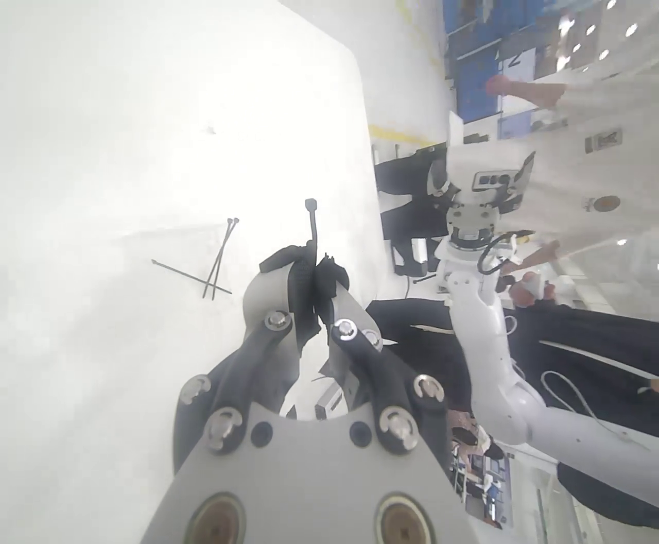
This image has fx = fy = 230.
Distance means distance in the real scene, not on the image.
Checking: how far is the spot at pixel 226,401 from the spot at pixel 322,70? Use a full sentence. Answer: The spot at pixel 322,70 lies at a distance from the spot at pixel 226,401 of about 57.0 centimeters.
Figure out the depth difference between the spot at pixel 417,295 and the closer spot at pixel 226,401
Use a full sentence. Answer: From the viewpoint, the spot at pixel 417,295 is farther than the spot at pixel 226,401 by approximately 325.1 centimeters.
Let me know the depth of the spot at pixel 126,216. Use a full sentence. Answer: The estimated depth of the spot at pixel 126,216 from the camera is 20.8 centimeters.
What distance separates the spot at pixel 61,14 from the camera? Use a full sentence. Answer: Looking through the camera, the spot at pixel 61,14 is about 17.8 centimeters away.
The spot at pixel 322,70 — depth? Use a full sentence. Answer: From where the picture was taken, the spot at pixel 322,70 is about 44.5 centimeters away.
